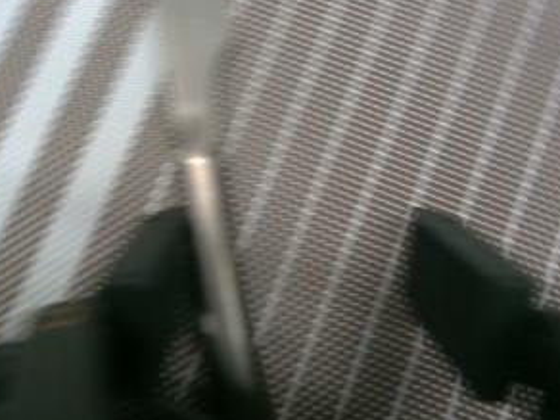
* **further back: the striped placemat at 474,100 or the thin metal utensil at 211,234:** The striped placemat.
